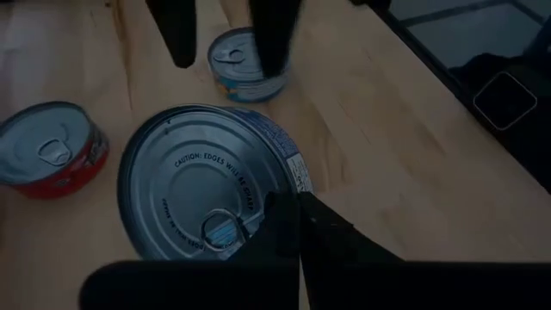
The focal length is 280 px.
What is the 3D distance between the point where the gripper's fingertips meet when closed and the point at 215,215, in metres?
0.04

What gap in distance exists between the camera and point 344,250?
6.3 centimetres

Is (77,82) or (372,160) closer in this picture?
(372,160)

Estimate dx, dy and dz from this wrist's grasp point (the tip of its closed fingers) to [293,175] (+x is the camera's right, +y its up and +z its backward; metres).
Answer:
(-0.004, 0.012, -0.003)

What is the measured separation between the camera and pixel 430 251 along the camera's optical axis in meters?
0.22

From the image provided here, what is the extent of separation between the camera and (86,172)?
244 mm

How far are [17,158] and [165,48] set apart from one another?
196mm

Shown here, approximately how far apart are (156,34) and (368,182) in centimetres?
32.1

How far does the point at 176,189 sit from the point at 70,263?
0.16 meters

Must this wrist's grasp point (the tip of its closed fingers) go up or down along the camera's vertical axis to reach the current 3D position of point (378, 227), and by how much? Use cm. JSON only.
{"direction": "down", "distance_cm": 3.9}

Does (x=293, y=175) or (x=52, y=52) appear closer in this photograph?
(x=293, y=175)

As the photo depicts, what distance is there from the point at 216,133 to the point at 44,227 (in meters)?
0.21

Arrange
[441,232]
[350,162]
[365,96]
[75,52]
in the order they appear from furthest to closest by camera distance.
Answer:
[75,52] → [365,96] → [350,162] → [441,232]

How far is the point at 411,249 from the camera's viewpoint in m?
0.22

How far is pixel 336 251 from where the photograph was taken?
0.06 meters

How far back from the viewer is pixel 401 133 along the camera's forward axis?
278 millimetres

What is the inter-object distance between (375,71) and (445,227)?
18.7 centimetres

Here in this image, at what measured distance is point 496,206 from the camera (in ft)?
0.78

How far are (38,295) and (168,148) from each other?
0.18 meters

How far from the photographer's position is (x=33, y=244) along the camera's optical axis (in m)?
0.22

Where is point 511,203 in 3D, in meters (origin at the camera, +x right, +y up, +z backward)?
(0.203, -0.040, -0.239)

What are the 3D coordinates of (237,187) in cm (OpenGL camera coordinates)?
(-1.8, -1.3, -12.5)

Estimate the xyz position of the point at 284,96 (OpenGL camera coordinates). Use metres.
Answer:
(0.008, 0.066, -0.303)

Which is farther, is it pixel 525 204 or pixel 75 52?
pixel 75 52

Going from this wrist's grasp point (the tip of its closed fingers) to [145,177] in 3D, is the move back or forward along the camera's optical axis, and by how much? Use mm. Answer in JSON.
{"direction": "forward", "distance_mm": 23}

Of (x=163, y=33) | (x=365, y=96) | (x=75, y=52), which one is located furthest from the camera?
(x=75, y=52)

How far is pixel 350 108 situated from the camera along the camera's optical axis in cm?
29.5
